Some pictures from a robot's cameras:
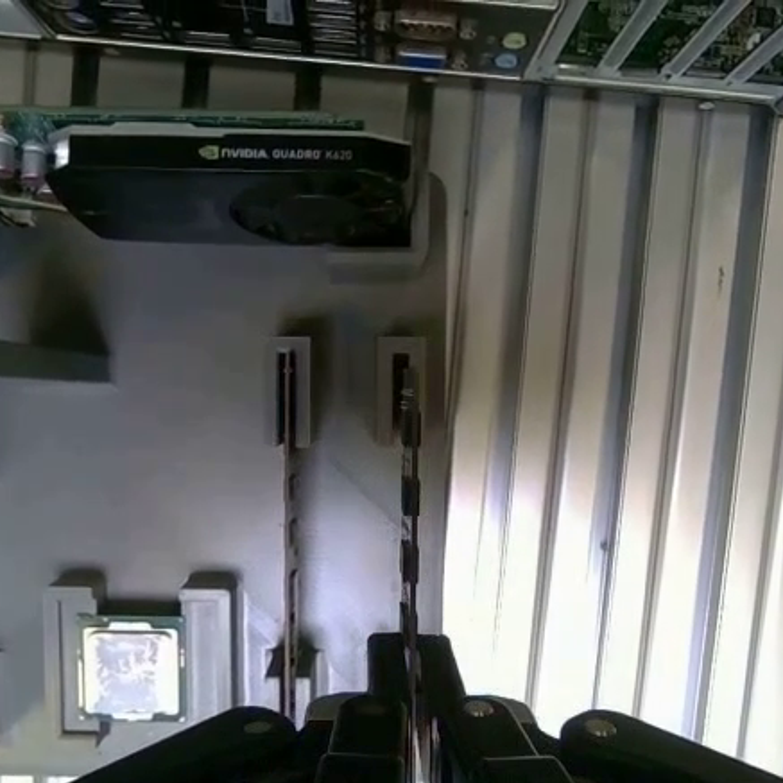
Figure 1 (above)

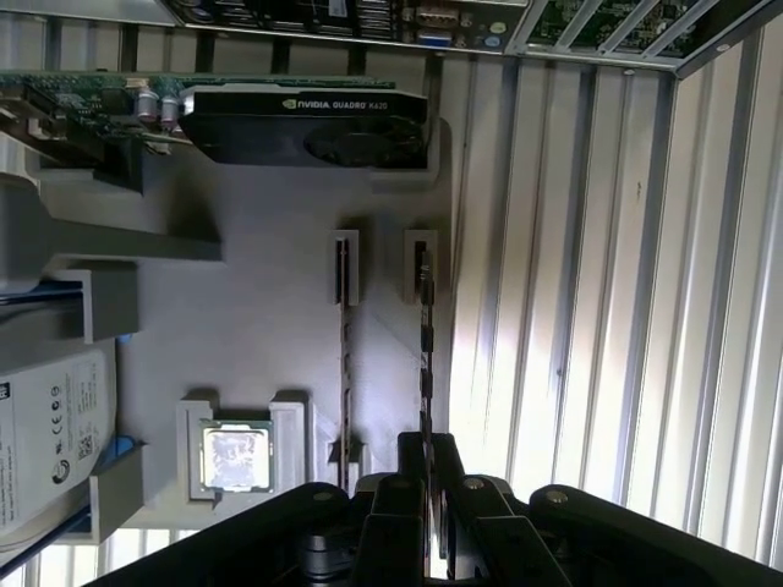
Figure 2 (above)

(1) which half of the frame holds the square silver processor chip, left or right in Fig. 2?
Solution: left
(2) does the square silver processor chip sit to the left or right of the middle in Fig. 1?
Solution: left
